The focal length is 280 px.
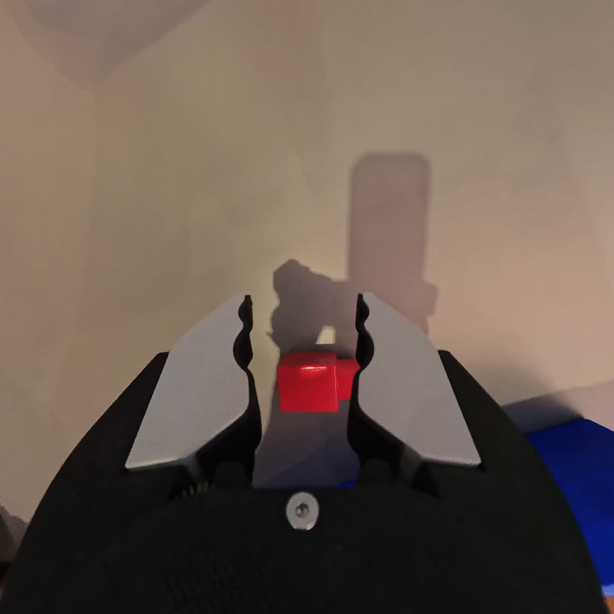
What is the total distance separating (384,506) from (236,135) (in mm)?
218

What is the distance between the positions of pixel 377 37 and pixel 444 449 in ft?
0.744

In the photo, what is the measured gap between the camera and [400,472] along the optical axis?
0.065m

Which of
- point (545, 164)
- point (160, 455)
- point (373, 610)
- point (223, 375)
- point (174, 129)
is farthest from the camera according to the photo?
point (174, 129)

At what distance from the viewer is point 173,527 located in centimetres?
4.7

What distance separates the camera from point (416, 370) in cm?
8.5

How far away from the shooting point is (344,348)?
0.672 feet

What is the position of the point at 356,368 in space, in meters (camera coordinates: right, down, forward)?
(0.032, 0.040, 0.181)

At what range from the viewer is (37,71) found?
20.6 centimetres

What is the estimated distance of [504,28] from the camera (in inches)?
6.59

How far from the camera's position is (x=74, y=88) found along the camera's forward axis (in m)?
0.205

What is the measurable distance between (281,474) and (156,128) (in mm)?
273

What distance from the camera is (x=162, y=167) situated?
20.4 cm

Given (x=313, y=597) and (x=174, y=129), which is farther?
(x=174, y=129)

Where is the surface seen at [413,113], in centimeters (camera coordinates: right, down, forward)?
(6.7, -12.0, 17.9)

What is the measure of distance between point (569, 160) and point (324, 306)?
0.172 meters

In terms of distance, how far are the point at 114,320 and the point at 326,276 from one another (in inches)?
6.76

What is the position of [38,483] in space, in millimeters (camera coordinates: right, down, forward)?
(-245, 162, 257)

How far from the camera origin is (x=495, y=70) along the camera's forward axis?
171 millimetres

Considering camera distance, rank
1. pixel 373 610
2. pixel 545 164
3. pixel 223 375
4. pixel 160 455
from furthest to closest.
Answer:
1. pixel 545 164
2. pixel 223 375
3. pixel 160 455
4. pixel 373 610

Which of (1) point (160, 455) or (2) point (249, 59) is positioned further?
(2) point (249, 59)

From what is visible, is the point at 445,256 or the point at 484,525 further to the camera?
the point at 445,256

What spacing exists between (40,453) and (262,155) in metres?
0.319
